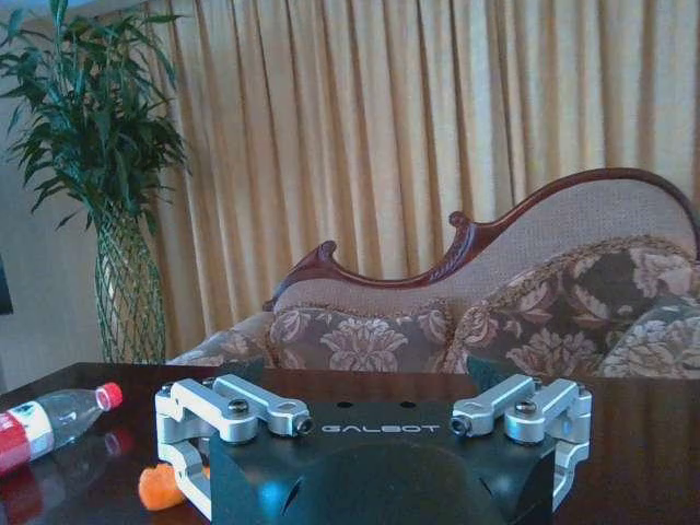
<question>Is the orange scrap located at (162, 488) in front of the bottle located at (49, 420), as seen from the camera? Return a boolean.</question>
<answer>True</answer>
<question>If you measured straight from the bottle located at (49, 420) to the orange scrap located at (162, 488) with a ruler, what would you get in m?</question>
<answer>0.20</answer>
<question>the depth at point (253, 146) in m?</question>
<answer>2.48</answer>
<question>Compare the depth of point (451, 237) and point (596, 323). Which is farther?</question>
<answer>point (451, 237)</answer>
<question>Quick one: depth of point (142, 280) in m?</question>
<answer>2.20</answer>
